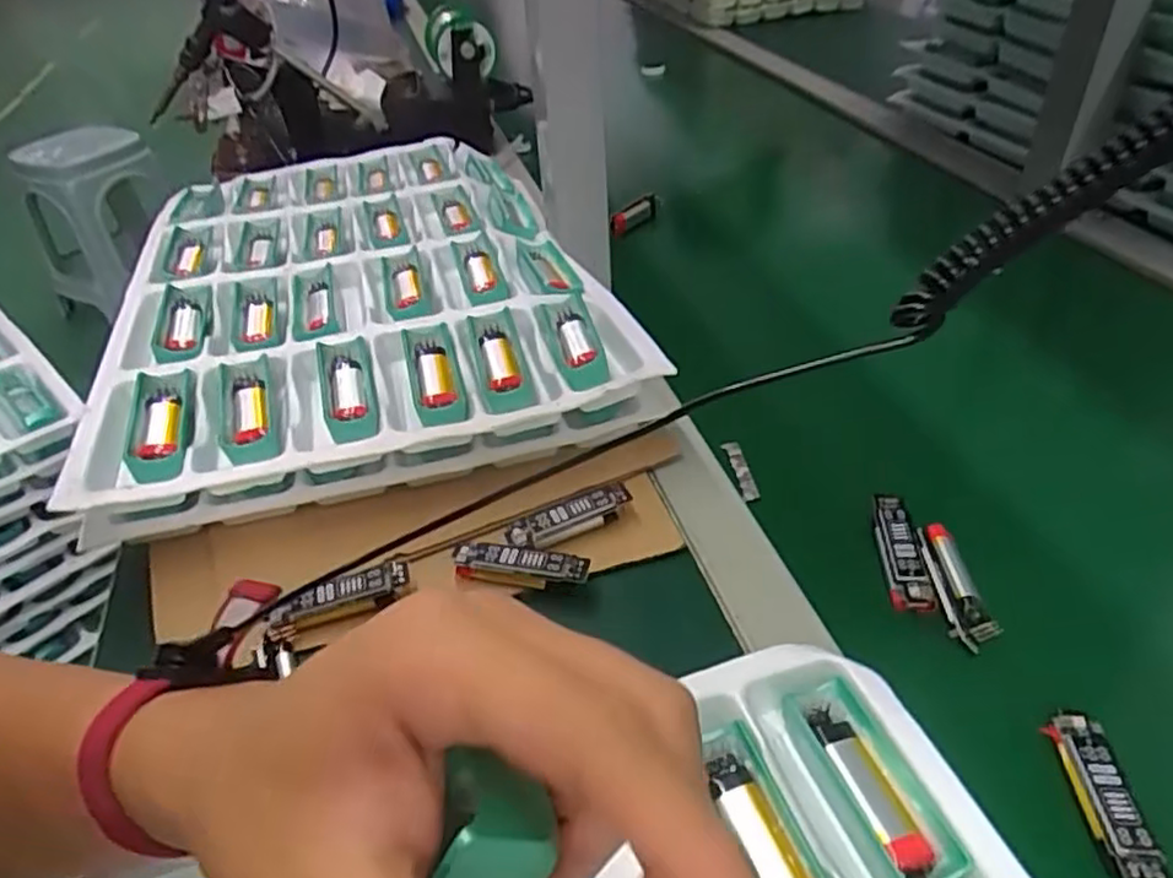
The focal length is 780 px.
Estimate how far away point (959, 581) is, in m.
0.37
